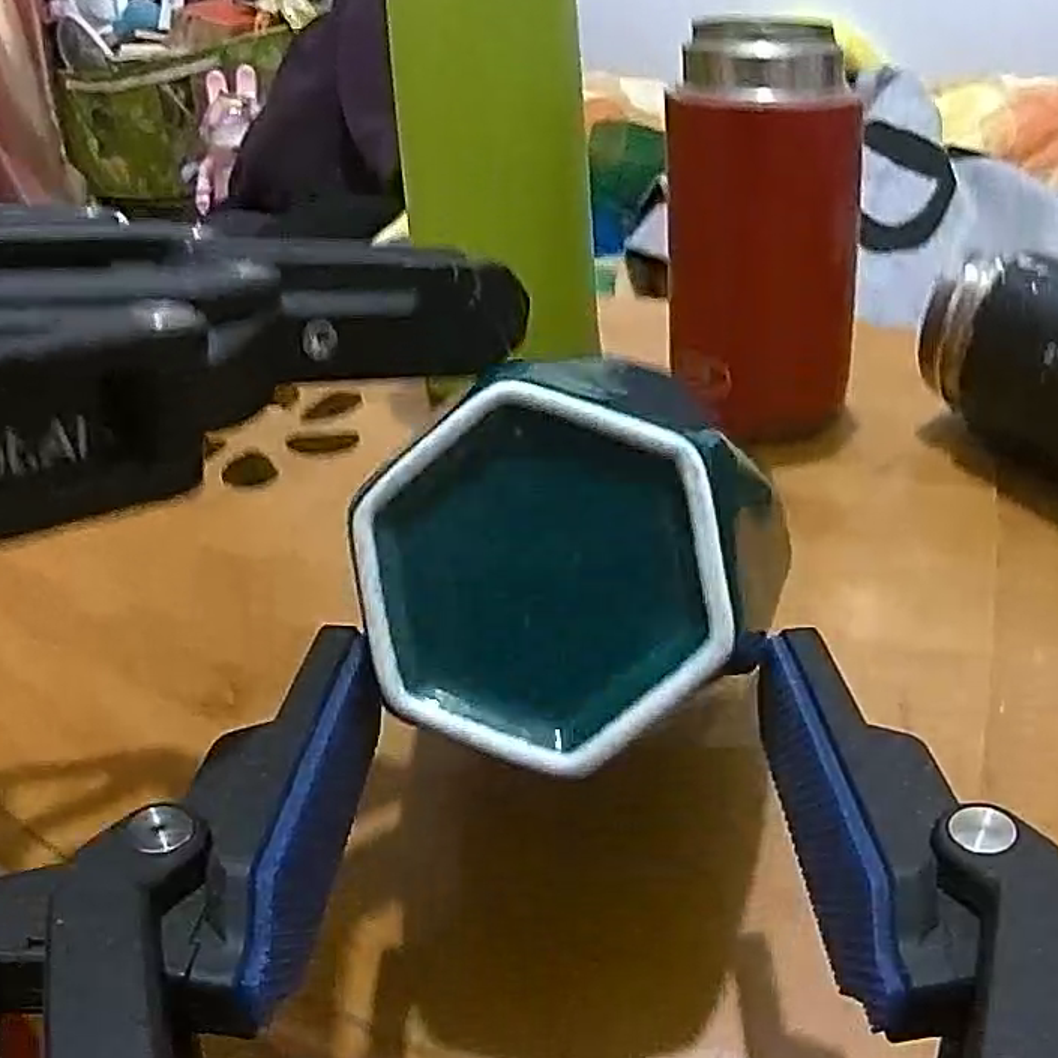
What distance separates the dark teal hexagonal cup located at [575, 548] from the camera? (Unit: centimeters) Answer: It's about 10.8cm away.
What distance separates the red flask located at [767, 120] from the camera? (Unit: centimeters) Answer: It's about 24.5cm away.
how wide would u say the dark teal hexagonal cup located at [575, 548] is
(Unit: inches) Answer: 2.0in wide.
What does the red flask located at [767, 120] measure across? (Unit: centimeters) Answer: Roughly 5.7cm.
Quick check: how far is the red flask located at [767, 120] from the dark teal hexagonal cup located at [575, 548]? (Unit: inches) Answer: It's about 7.0in.
